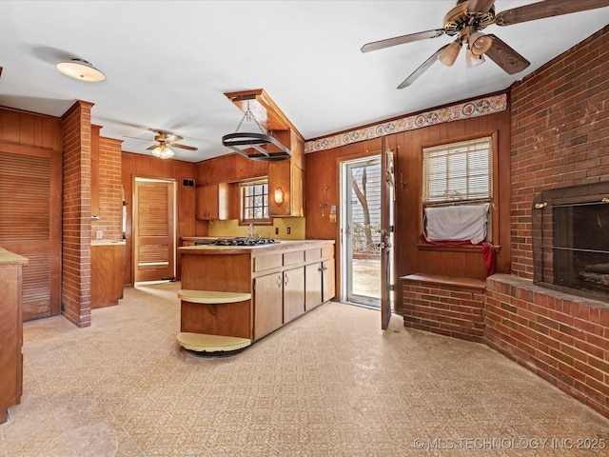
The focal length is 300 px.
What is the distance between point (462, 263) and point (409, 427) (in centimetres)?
224

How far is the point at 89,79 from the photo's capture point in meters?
2.81

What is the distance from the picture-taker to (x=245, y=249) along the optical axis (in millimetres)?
2717

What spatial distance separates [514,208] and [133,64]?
393 centimetres

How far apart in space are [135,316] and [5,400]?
2.07 meters

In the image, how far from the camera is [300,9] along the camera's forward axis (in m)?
2.01

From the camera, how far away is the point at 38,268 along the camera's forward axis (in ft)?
12.2

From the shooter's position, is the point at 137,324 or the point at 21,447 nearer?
the point at 21,447

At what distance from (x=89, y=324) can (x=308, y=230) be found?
122 inches

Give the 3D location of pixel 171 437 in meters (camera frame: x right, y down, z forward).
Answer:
(-0.73, 1.14, 1.62)

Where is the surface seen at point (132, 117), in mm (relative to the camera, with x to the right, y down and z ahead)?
(-2302, -1486, 3965)

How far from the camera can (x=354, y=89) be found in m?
3.18

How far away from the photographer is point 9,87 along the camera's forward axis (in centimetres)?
307

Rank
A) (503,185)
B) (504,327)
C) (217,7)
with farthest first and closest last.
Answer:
(503,185), (504,327), (217,7)

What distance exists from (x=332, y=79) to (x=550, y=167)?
2.17 meters

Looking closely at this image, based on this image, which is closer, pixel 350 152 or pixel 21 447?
pixel 21 447

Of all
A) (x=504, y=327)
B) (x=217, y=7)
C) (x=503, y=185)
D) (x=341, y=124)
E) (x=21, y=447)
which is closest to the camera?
(x=21, y=447)

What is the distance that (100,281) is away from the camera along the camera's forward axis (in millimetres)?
4207

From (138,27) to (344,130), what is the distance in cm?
292

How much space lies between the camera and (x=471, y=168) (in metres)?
3.40

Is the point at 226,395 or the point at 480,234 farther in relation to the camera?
the point at 480,234

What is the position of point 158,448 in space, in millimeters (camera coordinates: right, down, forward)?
(-757, 1141, 1532)

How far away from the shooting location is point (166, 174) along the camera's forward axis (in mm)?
6148
